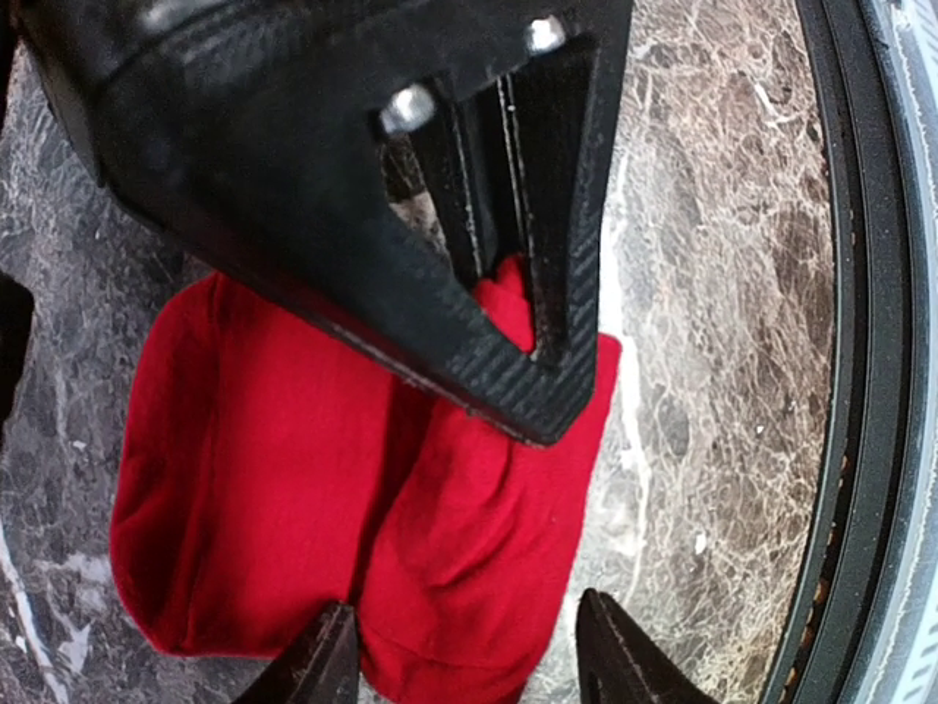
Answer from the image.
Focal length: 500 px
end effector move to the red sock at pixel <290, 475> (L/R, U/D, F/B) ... left 1.4 in, up 1.0 in, forward 0.5 in
